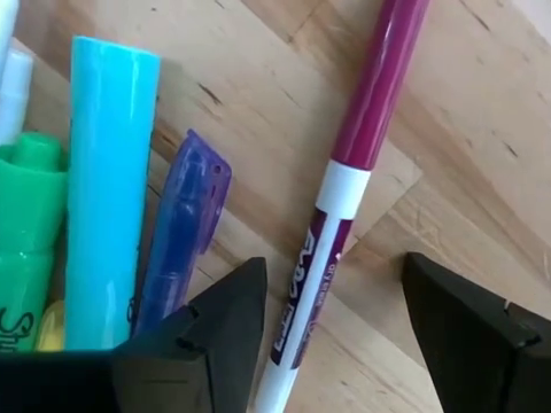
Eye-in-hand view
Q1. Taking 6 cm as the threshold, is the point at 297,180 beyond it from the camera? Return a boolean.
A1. True

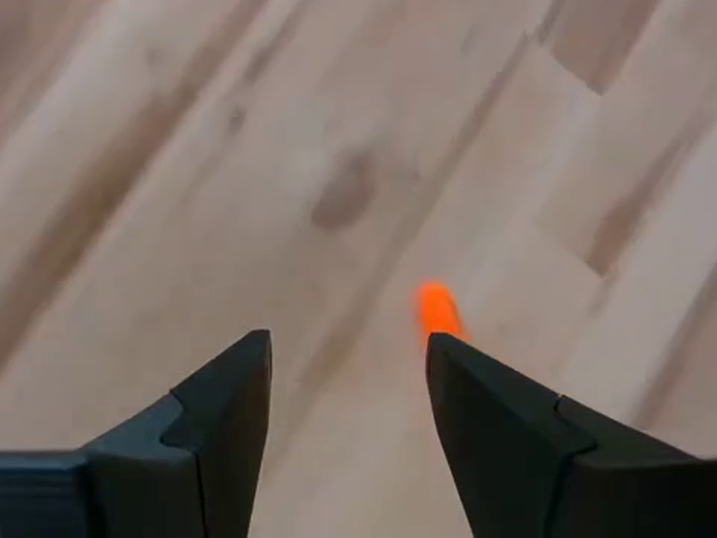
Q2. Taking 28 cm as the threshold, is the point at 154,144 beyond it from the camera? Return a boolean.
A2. False

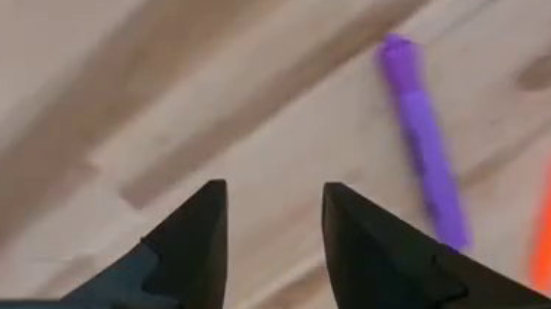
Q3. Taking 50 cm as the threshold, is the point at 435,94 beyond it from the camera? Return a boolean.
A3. False

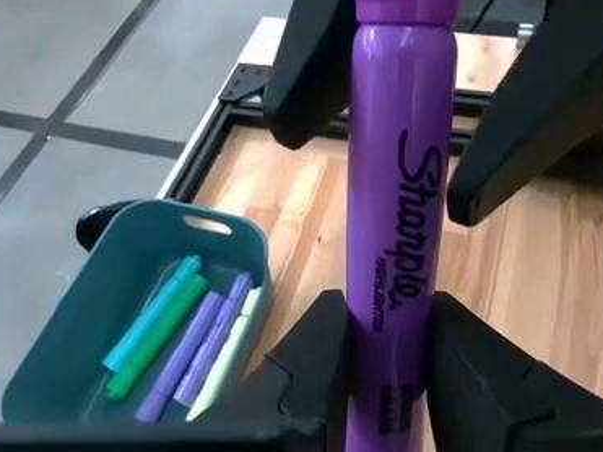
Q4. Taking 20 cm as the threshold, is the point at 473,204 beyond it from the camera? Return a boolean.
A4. False

